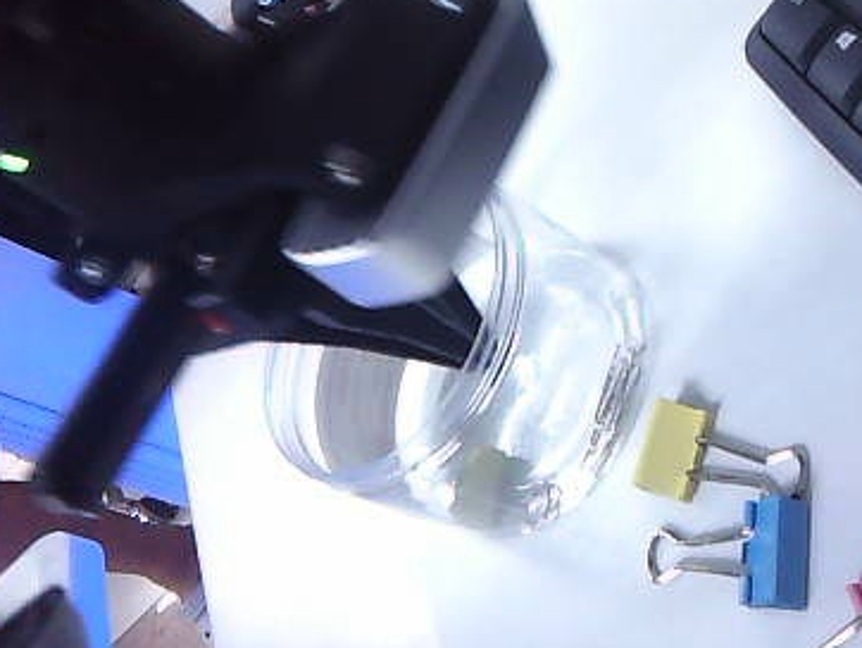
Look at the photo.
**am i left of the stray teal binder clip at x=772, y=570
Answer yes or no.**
yes

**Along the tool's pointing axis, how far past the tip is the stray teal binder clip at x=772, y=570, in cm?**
approximately 11.5 cm

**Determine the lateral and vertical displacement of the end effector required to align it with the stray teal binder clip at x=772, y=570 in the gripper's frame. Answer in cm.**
5.1 cm to the right, then 14.0 cm down

